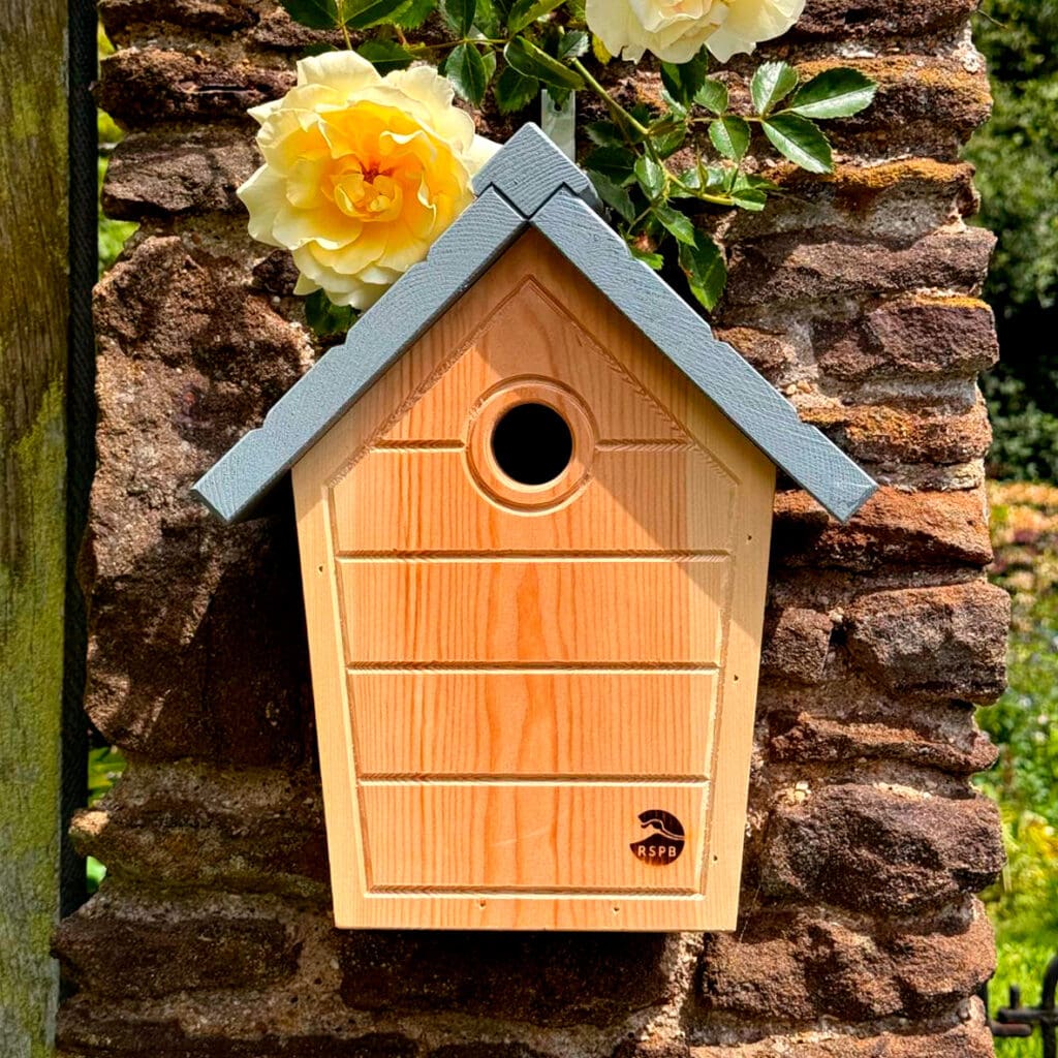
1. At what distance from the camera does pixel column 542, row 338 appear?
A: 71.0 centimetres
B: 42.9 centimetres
A
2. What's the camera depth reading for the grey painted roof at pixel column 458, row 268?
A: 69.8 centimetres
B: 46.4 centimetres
A
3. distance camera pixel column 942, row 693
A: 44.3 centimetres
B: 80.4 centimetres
B
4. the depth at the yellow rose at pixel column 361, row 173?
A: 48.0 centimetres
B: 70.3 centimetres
B
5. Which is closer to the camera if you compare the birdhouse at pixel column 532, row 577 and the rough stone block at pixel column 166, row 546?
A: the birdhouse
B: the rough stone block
A
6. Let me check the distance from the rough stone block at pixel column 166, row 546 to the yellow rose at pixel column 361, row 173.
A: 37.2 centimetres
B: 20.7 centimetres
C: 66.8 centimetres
B
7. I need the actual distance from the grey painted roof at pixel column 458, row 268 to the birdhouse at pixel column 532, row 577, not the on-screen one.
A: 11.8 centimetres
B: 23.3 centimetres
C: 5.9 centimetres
A
